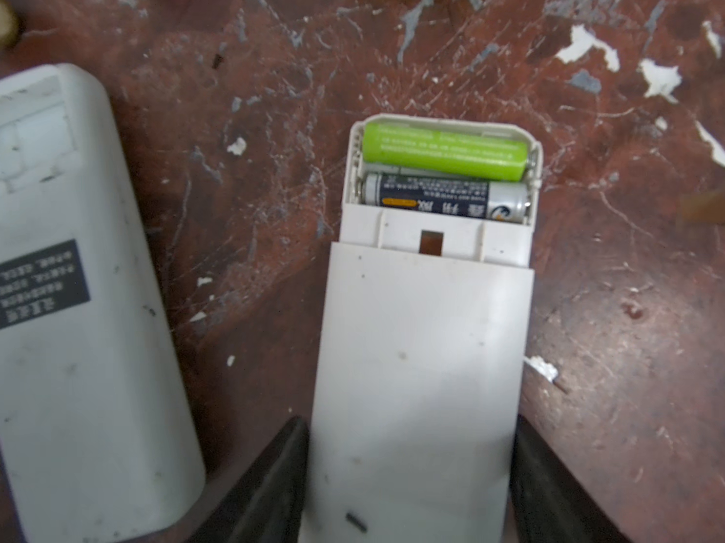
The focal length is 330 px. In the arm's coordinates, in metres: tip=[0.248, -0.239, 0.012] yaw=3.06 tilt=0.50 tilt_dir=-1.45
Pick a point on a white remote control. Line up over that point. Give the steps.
White remote control: at (418, 353)
Spot straight below the gripper: (405, 439)
Gap right in the picture ≈ 0.005 m
Gap up in the picture ≈ 0.026 m
Picture right, in the arm's axes = (cos(yaw), sin(yaw)) = (cos(3.06), sin(3.06)) = (-0.997, 0.082)
Picture up, in the arm's axes = (-sin(yaw), cos(yaw)) = (-0.082, -0.997)
Move = gap right × picture right + gap up × picture up = 0.005 × (-0.997, 0.082) + 0.026 × (-0.082, -0.997) = (-0.007, -0.026) m
Goal = tip + move = (0.248, -0.239) + (-0.007, -0.026) = (0.241, -0.265) m
Distance to move = √((-0.007)² + (-0.026)²) = 0.027 m
Lined up already (within 0.02 m)? 0.027 ≥ 0.02, so no
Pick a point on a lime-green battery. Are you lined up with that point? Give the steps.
Lime-green battery: at (445, 153)
Spot straight below the gripper: (405, 439)
Gap right in the picture ≈ 0.012 m
Gap up in the picture ≈ 0.073 m
Picture right, in the arm's axes = (cos(yaw), sin(yaw)) = (cos(3.06), sin(3.06)) = (-0.997, 0.082)
Picture up, in the arm's axes = (-sin(yaw), cos(yaw)) = (-0.082, -0.997)
Move = gap right × picture right + gap up × picture up = 0.012 × (-0.997, 0.082) + 0.073 × (-0.082, -0.997) = (-0.018, -0.072) m
Goal = tip + move = (0.248, -0.239) + (-0.018, -0.072) = (0.230, -0.311) m
Distance to move = √((-0.018)² + (-0.072)²) = 0.074 m
Lined up (within 0.02 m)? 0.074 ≥ 0.02, so no
